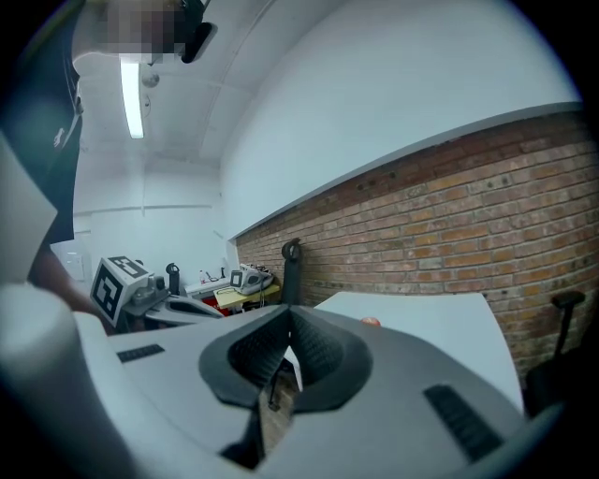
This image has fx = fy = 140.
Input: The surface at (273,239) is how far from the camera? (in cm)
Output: Somewhere near 144.6 centimetres.
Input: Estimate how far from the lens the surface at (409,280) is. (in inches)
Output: Roughly 22.9 inches from the viewpoint.
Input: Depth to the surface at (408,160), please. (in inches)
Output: Estimated at 21.0 inches.
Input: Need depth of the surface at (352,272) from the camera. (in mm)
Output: Its depth is about 825 millimetres.
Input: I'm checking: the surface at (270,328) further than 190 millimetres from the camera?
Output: no
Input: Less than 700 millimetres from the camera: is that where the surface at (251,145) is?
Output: no
